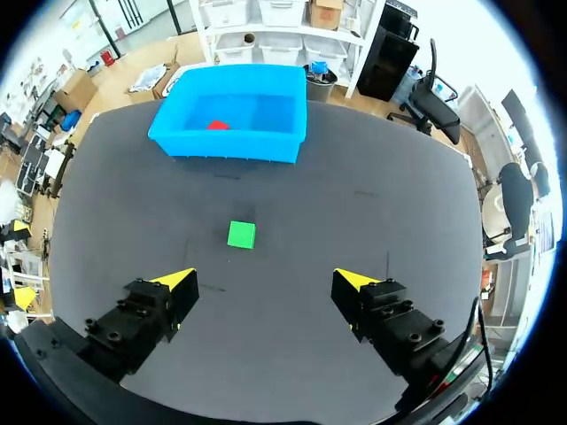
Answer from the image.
Work out which of the red cube located at [218, 125] and the green cube located at [242, 235] is closer to the camera.
(A) the green cube
(B) the red cube
A
What is the distance between the camera and the spot at [359, 348]?
(A) 13 inches
(B) 8 inches
B
What depth would a depth sensor at the camera report for the blue plastic box located at [231, 135]?
(A) 15 inches
(B) 8 inches
B
Relative to the camera, is the spot at [333, 96] farther off than the spot at [259, 299]?
(A) Yes
(B) No
A
Can you estimate how far the green cube located at [242, 235] is from the red cube located at [218, 125]?
(A) 32 inches
(B) 7 inches
(C) 15 inches
B
